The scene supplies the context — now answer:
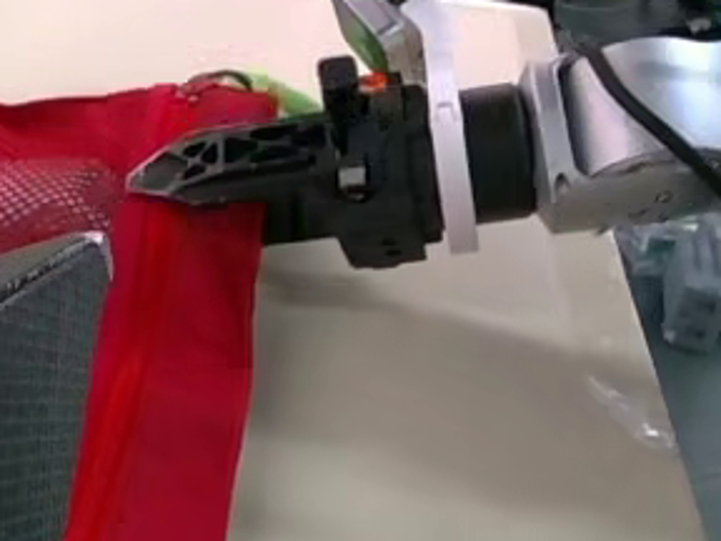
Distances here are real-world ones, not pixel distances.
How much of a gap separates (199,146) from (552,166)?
0.121 meters

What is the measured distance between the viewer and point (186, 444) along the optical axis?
11.25 inches

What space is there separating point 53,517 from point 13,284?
0.071 feet

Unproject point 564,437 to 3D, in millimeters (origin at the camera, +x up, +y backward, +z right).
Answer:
(-53, -325, 65)

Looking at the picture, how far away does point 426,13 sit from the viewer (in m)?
0.330

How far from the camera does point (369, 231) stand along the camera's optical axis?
33.1 cm

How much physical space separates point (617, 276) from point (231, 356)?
164mm

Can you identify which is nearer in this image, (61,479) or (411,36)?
(61,479)

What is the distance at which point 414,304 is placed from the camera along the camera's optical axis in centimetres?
36.2

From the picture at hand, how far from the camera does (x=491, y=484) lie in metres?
0.306

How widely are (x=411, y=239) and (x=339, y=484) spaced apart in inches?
3.34

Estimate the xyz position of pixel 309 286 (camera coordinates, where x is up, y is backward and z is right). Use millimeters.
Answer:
(-5, -360, -19)

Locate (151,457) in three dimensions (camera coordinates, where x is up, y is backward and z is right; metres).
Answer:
(-0.051, -0.278, -0.058)

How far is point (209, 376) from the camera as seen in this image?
30.6cm

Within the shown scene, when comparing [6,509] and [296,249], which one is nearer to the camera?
[6,509]

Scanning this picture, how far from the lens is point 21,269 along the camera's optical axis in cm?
8.7

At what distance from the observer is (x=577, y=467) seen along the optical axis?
1.040ft

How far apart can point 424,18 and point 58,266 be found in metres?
0.257

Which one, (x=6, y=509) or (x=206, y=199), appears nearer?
(x=6, y=509)

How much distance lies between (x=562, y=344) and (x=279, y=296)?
102mm

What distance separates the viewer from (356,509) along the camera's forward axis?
290mm
